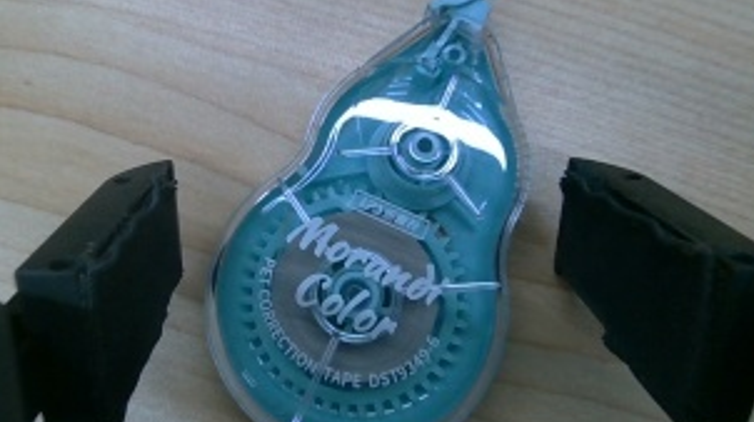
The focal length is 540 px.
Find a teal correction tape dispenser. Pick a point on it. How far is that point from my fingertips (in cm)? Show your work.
Where the fingertips would meet: pixel (363, 193), depth ≈ 11.2 cm
Teal correction tape dispenser: pixel (360, 295), depth ≈ 9.2 cm
Forward = object depth - fingertip depth = 9.2 - 11.2 = -2.0 cm
Right of the fingertips ≈ -0.2 cm
Down from the fingertips ≈ 1.6 cm
Distance = sqrt(forward^2 + right^2 + down^2) = sqrt((-2.0)^2 + (-0.2)^2 + 1.6^2) = 2.6 cm
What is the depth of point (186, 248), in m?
0.108
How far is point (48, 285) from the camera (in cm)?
6.1
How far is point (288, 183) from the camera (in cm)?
9.8
